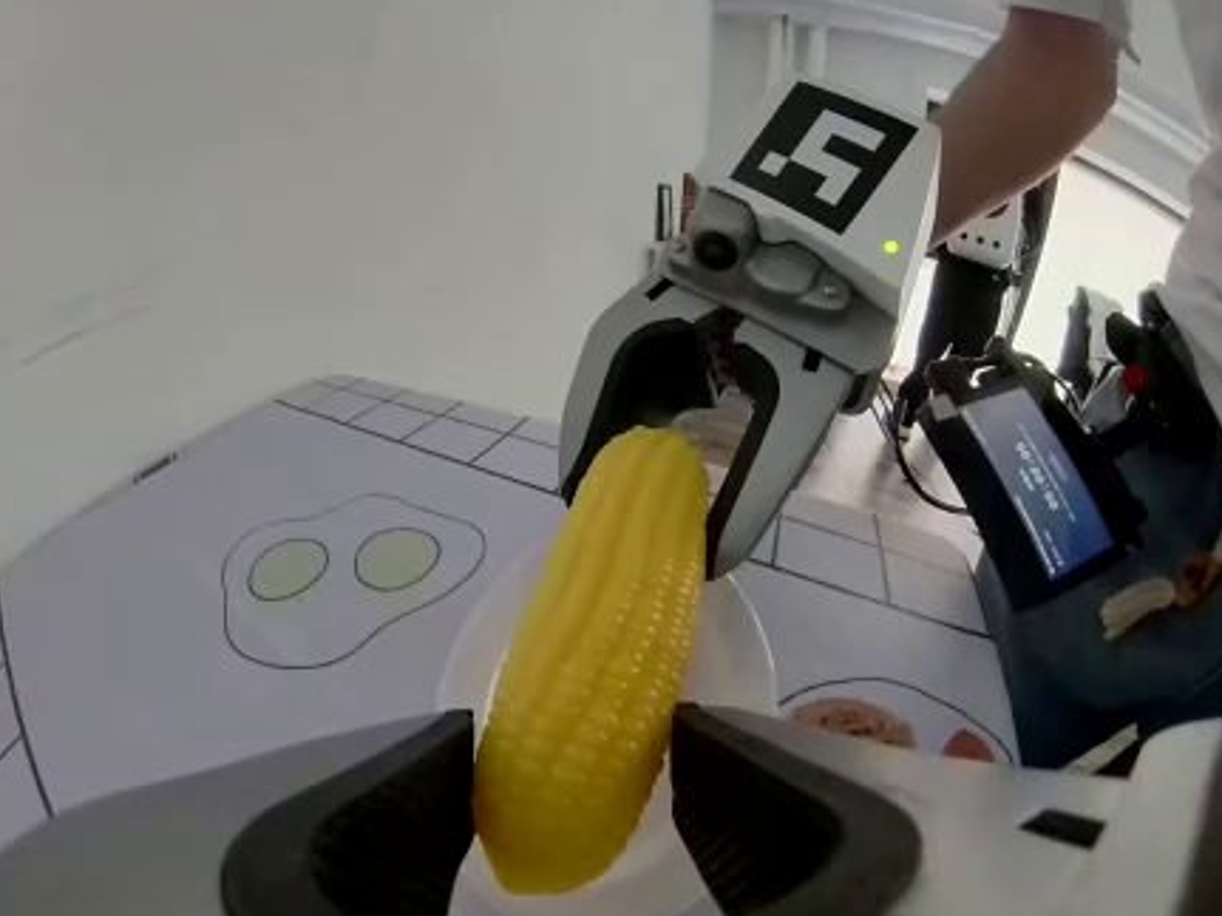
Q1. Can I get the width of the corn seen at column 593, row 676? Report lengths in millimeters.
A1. The real-world width of the corn seen at column 593, row 676 is close to 42 mm.

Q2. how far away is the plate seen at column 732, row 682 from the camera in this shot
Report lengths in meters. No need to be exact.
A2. The plate seen at column 732, row 682 appears at a camera distance of 0.16 m.

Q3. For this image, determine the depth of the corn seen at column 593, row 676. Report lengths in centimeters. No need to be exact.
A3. The estimated depth of the corn seen at column 593, row 676 from the camera is 9 cm.

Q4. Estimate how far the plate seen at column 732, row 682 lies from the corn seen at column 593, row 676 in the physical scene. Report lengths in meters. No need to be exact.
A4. A string stretched from the corn seen at column 593, row 676 to the plate seen at column 732, row 682 would measure 0.09 m.

